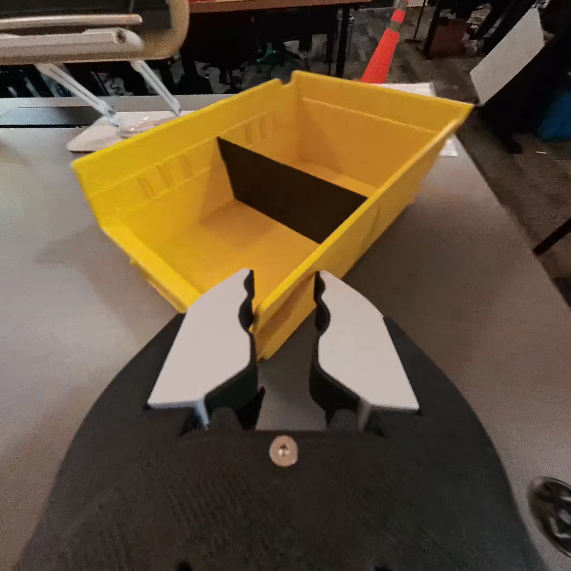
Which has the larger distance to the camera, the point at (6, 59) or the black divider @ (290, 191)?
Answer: point at (6, 59)
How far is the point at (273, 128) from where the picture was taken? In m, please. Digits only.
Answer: 0.306
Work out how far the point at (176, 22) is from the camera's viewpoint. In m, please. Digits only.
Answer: 0.288
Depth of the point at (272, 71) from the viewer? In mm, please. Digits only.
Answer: 2866
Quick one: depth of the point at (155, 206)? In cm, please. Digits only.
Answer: 24.8
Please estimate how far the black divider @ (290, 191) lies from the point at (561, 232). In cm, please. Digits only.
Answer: 113.6
